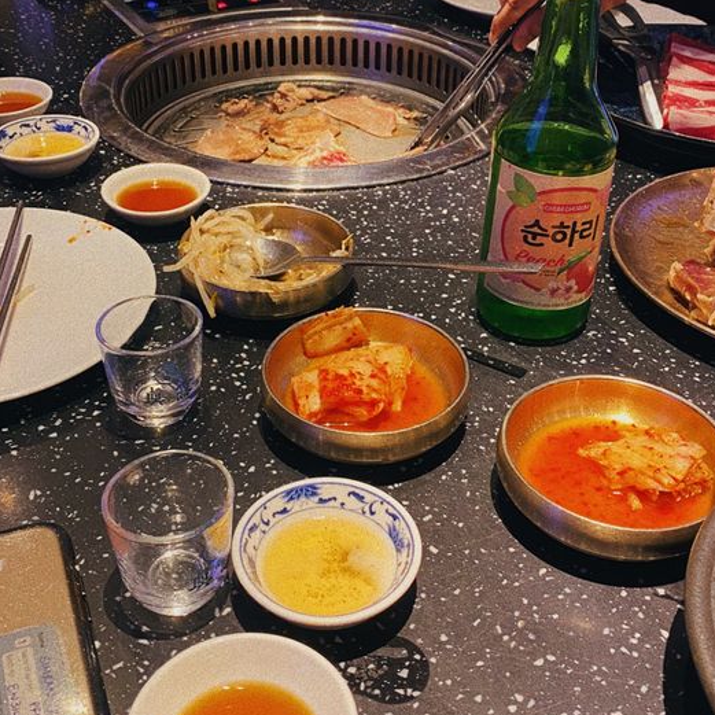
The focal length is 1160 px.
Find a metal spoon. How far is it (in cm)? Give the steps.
Pixel: (292, 258)
Edge pixels: (254, 253), (540, 269)
Size in the image = √((540 − 254)² + (269 − 253)²) = 286 px
Real size ≈ 15.5 cm
Depth = focal length × real size / size in the image = 1160 × 15.5 / 286 = 62.9 cm
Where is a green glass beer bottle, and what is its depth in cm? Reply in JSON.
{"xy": [552, 165], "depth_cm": 55.4}
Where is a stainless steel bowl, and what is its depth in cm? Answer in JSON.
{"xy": [608, 406], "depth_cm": 53.5}
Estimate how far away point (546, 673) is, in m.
0.440
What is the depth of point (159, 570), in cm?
45.9
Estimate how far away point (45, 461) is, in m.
0.523
